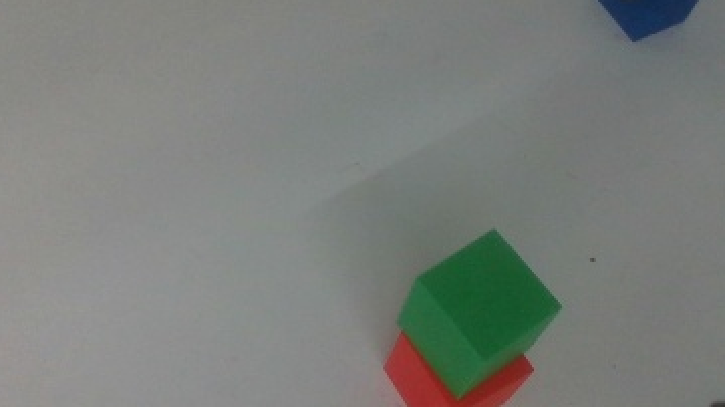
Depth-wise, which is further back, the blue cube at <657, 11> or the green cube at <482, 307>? The blue cube
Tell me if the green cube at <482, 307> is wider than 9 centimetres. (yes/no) No
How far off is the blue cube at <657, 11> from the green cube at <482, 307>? Approximately 34.0 centimetres
